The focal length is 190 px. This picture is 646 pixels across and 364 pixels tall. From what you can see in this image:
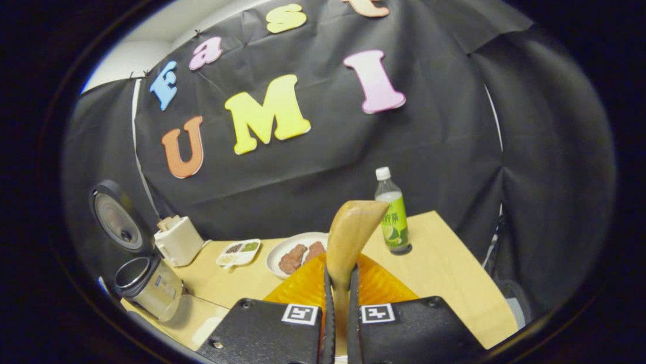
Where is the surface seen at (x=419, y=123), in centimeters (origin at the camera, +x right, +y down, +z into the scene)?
(34.4, -23.9, 57.8)

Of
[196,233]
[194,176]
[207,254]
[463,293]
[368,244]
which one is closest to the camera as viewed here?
[463,293]

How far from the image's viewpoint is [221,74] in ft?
2.128

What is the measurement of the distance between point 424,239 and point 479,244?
61.0 centimetres

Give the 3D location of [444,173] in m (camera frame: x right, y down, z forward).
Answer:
(0.456, -0.035, 0.597)

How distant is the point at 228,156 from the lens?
744mm

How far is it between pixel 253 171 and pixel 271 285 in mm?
524

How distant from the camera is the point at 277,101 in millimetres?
676

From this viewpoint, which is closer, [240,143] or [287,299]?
[287,299]

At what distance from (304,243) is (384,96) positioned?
620 millimetres

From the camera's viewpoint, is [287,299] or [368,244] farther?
[368,244]

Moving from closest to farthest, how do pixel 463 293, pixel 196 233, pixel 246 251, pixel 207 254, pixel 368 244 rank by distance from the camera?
pixel 463 293 < pixel 368 244 < pixel 246 251 < pixel 207 254 < pixel 196 233

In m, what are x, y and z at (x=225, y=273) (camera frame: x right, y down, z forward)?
(-0.305, 0.317, 0.452)

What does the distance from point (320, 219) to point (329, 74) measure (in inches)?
26.06

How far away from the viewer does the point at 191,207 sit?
780 mm

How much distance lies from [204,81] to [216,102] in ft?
0.576

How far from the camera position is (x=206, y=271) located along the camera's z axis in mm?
469

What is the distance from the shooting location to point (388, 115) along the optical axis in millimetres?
601

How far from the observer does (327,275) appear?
0.100 meters

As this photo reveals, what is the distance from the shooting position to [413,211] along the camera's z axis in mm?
668

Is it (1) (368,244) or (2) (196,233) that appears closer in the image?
(1) (368,244)

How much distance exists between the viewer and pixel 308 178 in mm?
713

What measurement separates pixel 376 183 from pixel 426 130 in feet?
0.973
